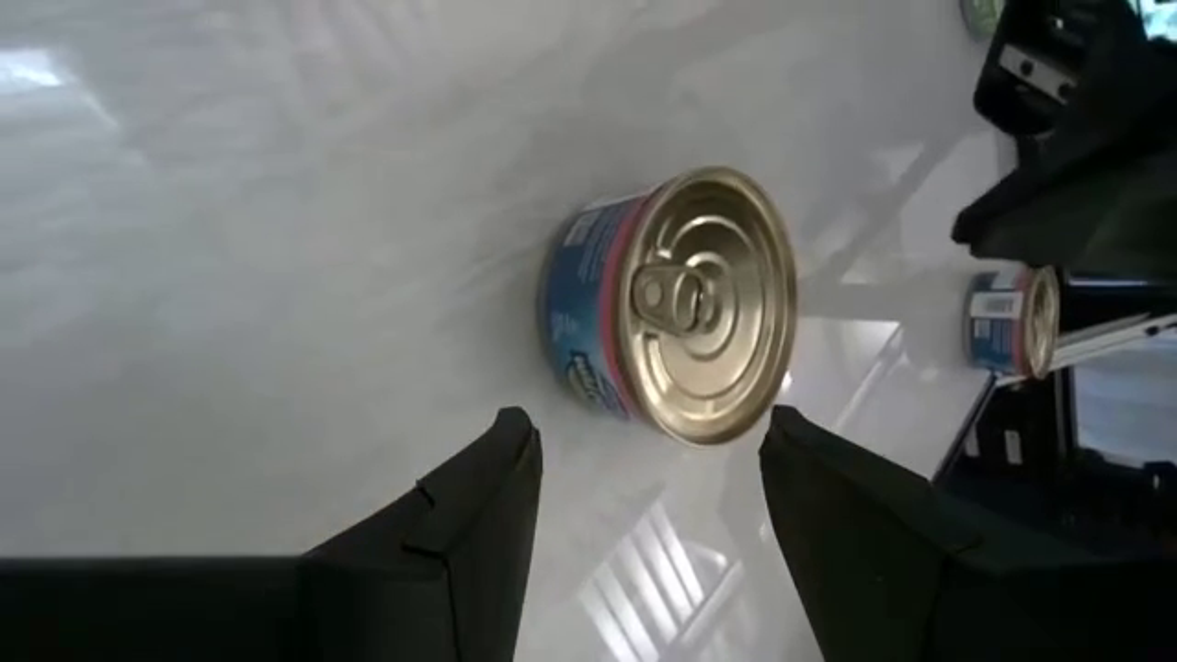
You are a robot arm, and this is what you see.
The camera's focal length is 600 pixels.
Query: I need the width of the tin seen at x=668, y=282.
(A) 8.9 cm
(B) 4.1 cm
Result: (A)
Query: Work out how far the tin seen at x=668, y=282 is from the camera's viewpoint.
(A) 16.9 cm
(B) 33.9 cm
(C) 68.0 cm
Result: (A)
